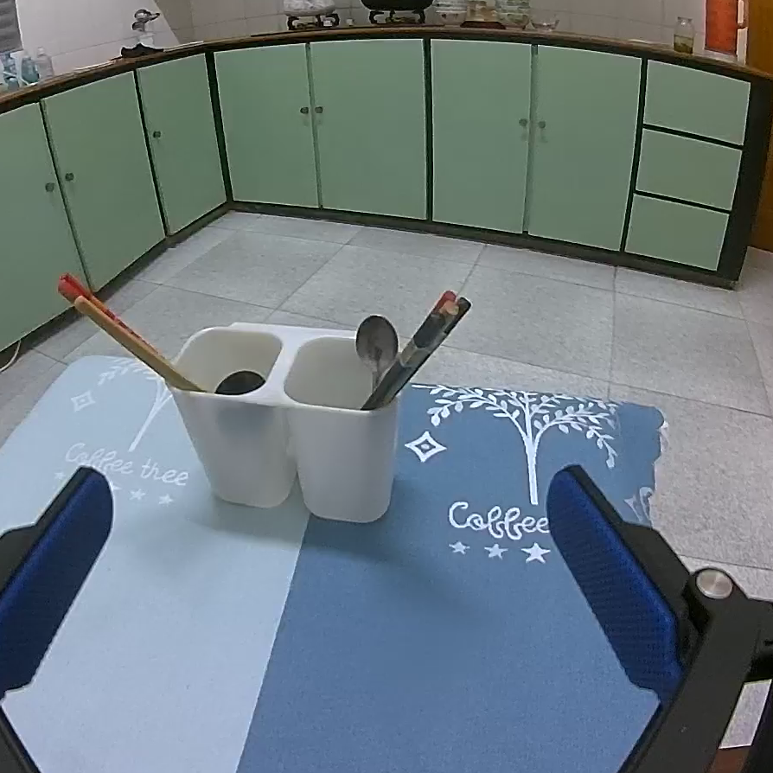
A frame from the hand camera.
Q1. Ignore everything else; how wide is the white utensil holder at pixel (307,425)? Use cm. Tell me briefly.
A1. About 14.3 cm, judging by the image.

Q2. What is the distance between the camera and the spoon at pixel (379,343)? Use cm. Tell me briefly.
A2. I'd say 34.4 cm.

Q3. What is the direct line distance between the white utensil holder at pixel (307,425) and the spoon at pixel (379,343)? Use cm. Tell me briefly.
A3. I'd say 7.1 cm.

